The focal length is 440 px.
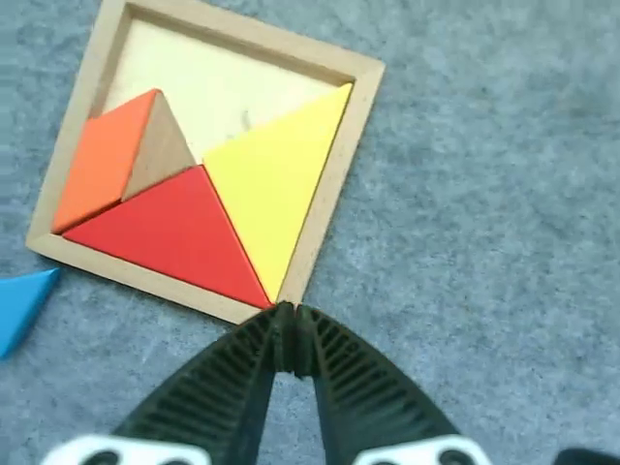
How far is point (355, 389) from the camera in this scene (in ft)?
0.302

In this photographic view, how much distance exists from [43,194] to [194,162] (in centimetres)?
6.5

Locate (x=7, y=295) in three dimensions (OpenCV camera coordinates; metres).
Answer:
(-0.132, 0.027, 0.184)

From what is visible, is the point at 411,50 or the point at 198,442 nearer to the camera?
the point at 198,442

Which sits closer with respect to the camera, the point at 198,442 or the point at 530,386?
the point at 198,442

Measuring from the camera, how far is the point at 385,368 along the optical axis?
0.099m

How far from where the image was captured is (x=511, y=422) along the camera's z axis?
17.9 cm

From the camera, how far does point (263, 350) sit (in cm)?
10.4

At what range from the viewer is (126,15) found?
182 mm

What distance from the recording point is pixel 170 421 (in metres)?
0.081

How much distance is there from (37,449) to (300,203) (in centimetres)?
16.1

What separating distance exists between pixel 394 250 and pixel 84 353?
0.465 ft

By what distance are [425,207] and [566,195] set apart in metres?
0.056

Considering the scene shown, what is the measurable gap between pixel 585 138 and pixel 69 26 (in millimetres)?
222

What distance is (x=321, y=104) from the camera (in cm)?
17.4

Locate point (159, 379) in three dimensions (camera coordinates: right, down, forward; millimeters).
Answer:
(-70, 63, 189)

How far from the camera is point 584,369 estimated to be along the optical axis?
0.177 meters

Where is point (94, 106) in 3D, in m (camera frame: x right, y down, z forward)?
(-0.095, -0.053, 0.183)

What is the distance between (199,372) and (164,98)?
12.9cm

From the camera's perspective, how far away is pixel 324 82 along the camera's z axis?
7.11 inches
